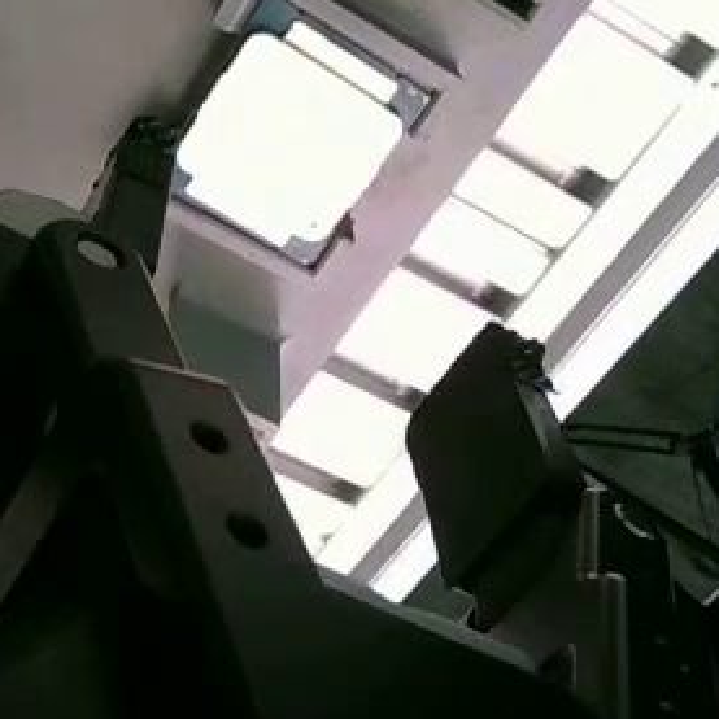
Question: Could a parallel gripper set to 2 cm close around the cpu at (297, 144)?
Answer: no

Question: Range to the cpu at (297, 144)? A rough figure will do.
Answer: approx. 0.24 m

